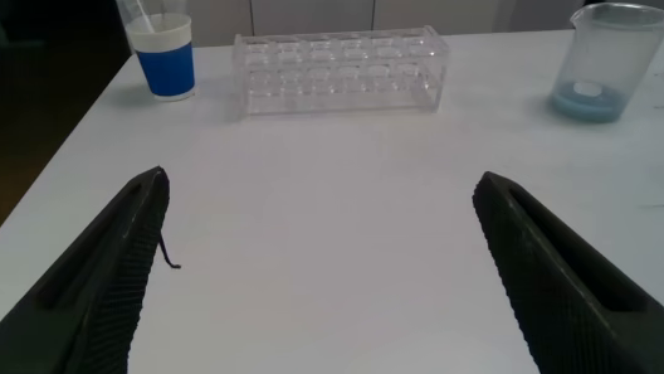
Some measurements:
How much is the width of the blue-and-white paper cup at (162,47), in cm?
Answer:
6.5 cm
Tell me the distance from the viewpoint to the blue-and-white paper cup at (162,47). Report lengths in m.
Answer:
0.481 m
